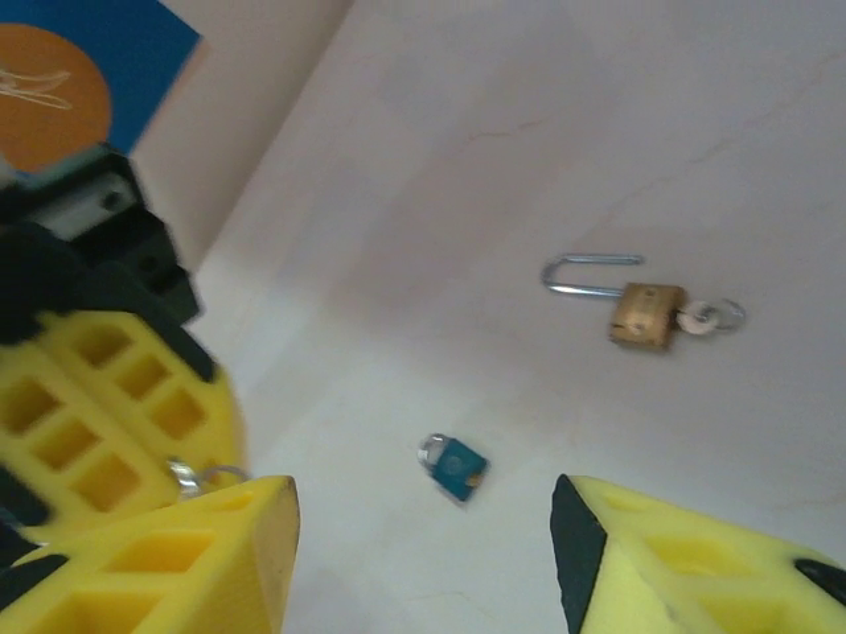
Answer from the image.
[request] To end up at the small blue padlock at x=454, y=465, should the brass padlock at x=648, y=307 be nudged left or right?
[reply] left
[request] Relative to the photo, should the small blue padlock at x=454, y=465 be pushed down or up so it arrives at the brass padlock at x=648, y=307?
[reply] up
